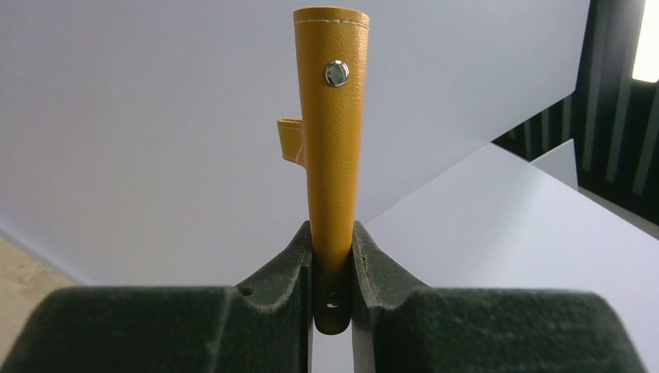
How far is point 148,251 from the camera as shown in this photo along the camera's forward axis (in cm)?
66.8

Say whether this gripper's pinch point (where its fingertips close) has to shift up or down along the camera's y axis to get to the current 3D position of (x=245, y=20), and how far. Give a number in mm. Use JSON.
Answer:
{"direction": "up", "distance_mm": 295}

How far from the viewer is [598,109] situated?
2.049 meters

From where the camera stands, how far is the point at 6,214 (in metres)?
0.545

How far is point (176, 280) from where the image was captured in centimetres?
72.2

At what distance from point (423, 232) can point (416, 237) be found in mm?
19

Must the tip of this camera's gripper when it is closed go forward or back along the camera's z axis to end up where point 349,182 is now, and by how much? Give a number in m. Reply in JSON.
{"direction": "back", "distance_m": 0.046}

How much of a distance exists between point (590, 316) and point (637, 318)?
0.650 meters

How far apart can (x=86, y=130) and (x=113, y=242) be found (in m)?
0.220

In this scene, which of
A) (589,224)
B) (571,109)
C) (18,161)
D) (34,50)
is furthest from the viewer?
(571,109)

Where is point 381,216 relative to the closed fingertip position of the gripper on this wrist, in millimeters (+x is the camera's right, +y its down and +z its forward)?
(117, 45, 700)

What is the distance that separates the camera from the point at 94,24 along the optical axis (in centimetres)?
47.7

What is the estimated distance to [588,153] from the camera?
2.244m

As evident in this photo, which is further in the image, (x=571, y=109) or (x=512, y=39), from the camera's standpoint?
(x=571, y=109)

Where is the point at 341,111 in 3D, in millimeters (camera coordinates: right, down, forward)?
(2, -22, 94)

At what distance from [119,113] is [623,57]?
2340mm

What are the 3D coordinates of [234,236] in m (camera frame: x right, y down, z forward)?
(-0.219, 0.095, 0.727)

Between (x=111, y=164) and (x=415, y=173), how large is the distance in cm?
63.1

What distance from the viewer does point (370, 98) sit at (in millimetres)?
679

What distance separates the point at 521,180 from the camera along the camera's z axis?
758 mm

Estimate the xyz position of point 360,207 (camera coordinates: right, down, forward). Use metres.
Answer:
(0.059, 0.037, 0.814)

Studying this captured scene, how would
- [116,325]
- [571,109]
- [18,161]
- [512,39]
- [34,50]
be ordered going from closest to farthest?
[116,325]
[34,50]
[18,161]
[512,39]
[571,109]

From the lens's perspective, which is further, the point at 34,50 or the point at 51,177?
the point at 51,177

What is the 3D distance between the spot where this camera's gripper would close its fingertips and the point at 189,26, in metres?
0.513

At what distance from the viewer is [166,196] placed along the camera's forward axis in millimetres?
630

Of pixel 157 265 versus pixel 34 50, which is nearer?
pixel 34 50

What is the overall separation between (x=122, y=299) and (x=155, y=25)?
594mm
